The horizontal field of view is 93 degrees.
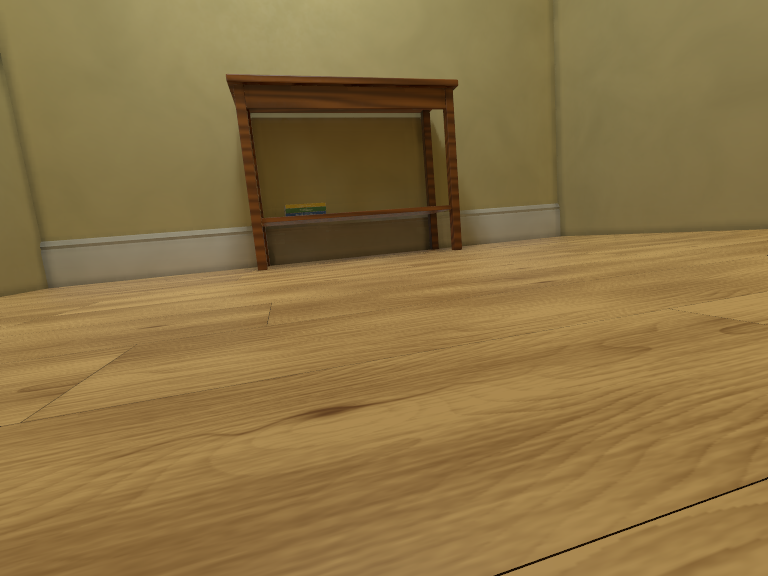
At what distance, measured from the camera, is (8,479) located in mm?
169

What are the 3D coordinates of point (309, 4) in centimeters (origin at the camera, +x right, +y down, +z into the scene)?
(-37.2, -141.6, 182.1)

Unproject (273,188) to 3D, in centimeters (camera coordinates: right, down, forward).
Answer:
(-56.7, -51.1, 187.2)

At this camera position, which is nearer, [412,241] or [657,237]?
[657,237]

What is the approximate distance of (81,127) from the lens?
163.2 centimetres

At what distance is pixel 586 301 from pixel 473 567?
393mm

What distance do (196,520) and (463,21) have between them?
2522 mm

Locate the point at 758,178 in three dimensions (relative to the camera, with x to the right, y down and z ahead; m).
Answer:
(1.381, -0.404, 1.345)

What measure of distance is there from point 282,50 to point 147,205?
1005 millimetres

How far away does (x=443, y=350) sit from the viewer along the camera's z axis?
298mm

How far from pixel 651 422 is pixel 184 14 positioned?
2.27m

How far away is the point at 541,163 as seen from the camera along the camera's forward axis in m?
2.27

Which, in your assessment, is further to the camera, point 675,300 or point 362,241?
point 362,241

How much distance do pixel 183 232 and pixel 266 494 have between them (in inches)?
75.35

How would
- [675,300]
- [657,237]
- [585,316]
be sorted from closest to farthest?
[585,316]
[675,300]
[657,237]

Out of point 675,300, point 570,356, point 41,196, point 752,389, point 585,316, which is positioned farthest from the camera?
point 41,196

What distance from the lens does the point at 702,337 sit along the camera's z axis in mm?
275

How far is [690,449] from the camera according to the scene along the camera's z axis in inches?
5.81

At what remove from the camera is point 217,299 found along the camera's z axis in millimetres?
743

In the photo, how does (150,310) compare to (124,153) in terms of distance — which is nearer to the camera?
(150,310)

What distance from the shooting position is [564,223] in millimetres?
2292

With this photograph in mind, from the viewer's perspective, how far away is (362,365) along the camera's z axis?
0.28m

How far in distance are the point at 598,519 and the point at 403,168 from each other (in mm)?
2061
